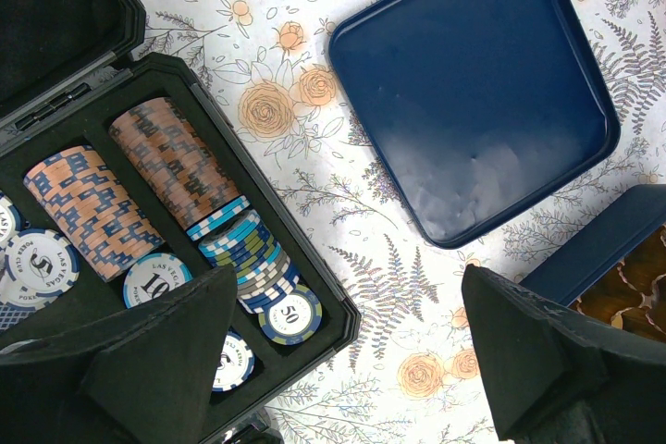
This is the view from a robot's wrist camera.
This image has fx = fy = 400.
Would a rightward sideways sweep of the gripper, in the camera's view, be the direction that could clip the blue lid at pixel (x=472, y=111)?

yes

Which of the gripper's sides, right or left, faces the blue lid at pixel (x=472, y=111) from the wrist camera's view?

right

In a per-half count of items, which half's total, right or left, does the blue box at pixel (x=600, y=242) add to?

right

